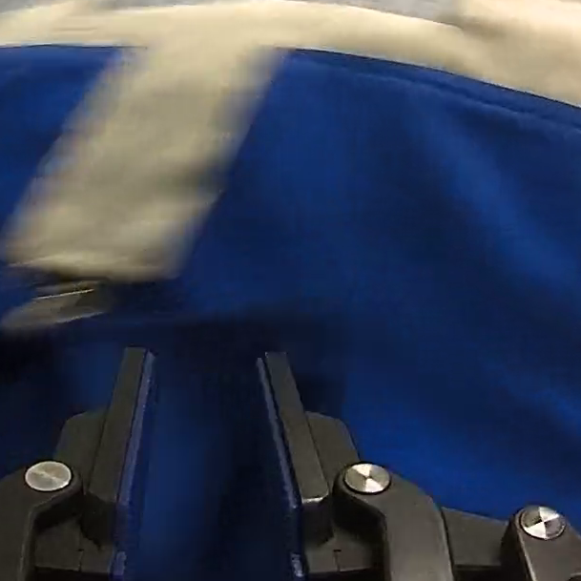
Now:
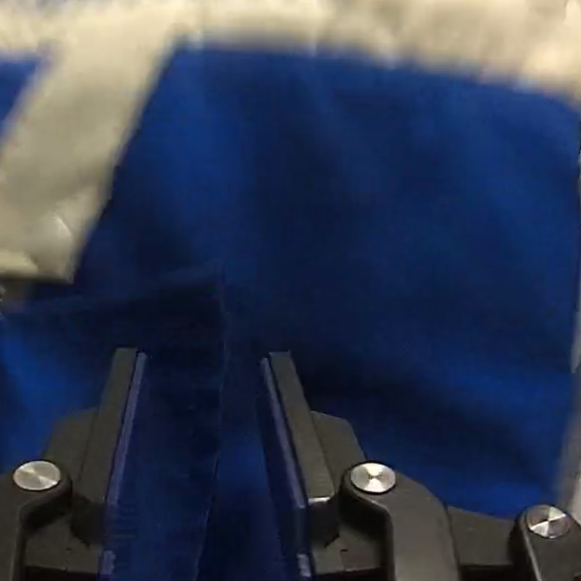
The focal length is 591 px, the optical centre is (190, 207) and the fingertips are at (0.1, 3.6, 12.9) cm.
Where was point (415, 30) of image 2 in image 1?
[520, 56]
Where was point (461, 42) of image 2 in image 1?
[565, 72]
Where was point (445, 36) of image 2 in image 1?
[549, 65]
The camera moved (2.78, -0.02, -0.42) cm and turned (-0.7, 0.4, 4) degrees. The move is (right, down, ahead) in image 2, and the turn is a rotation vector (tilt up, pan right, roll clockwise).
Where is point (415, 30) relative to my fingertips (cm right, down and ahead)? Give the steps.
Match in image 1: (520, 56)
Lens distortion: too large to triangulate
Estimated depth ≈ 15.1 cm
Right of the camera ≈ 6.3 cm
Down from the camera ≈ -4.9 cm
Offset = (right, down, depth) − fingertips = (6.3, -4.9, 15.1) − (0.1, 3.6, 12.9) = (6.2, -8.5, 2.2) cm
Between the fingers? no
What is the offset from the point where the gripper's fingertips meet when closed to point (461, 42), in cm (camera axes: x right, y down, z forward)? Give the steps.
Match in image 1: (565, 72)
Lens distortion: too large to triangulate
Estimated depth ≈ 14.4 cm
Right of the camera ≈ 7.3 cm
Down from the camera ≈ -4.5 cm
Offset = (right, down, depth) − fingertips = (7.3, -4.5, 14.4) − (0.1, 3.6, 12.9) = (7.2, -8.1, 1.5) cm
Between the fingers? no
